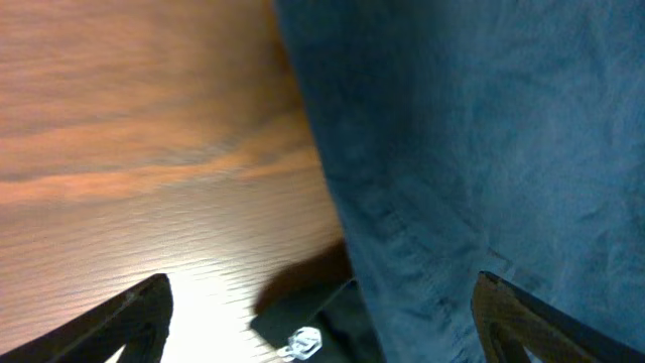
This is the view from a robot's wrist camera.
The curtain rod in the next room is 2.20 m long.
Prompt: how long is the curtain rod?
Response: 2.20 m

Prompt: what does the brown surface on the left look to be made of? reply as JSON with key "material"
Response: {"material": "wood"}

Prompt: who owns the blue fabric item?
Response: Can't tell from the photo.

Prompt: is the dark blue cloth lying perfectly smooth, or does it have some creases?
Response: It has some creases, mostly toward its lower part.

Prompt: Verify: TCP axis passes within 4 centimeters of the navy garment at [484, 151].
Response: nope

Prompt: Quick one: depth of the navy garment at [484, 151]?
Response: about 19.4 centimeters

